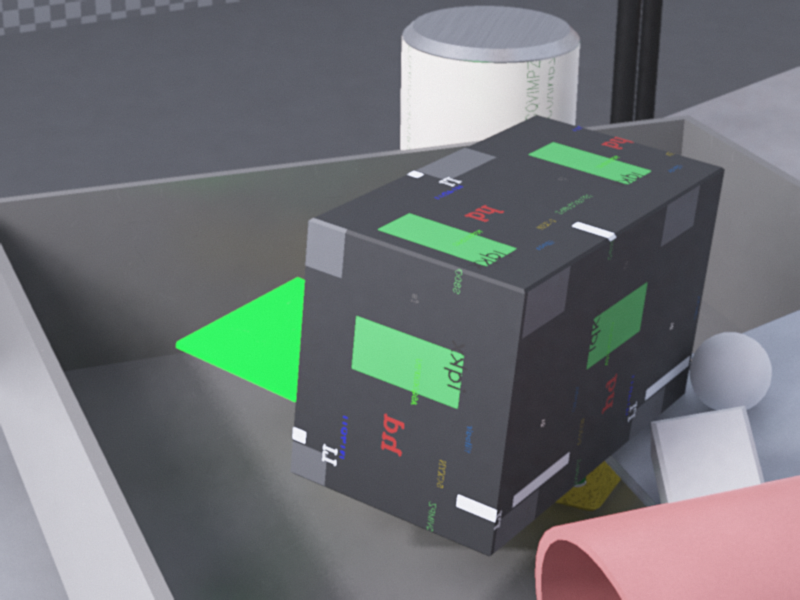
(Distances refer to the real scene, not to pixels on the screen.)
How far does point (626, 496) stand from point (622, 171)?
0.427 feet

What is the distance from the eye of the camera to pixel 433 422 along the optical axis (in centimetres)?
45.8

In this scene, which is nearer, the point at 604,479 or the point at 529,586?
the point at 529,586

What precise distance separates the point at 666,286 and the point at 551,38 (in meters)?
0.226

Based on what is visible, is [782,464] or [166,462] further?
[166,462]

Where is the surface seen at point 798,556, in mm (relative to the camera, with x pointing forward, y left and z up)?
(385, -88, -57)

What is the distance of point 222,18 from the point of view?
11.135 ft

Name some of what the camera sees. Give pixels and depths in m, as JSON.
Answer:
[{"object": "box", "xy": [499, 324], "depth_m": 0.437}]

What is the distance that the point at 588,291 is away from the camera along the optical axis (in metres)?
0.464

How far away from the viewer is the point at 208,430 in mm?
630

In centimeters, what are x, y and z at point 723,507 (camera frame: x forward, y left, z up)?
(39.9, -7.4, -4.7)

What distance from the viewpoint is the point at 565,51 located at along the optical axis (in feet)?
2.332

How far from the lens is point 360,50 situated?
126.22 inches

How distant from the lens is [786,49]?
324.8cm

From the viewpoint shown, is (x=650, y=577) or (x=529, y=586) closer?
(x=650, y=577)

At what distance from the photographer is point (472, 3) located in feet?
11.551

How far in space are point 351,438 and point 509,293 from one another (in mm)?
71

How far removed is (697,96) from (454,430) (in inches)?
102.39
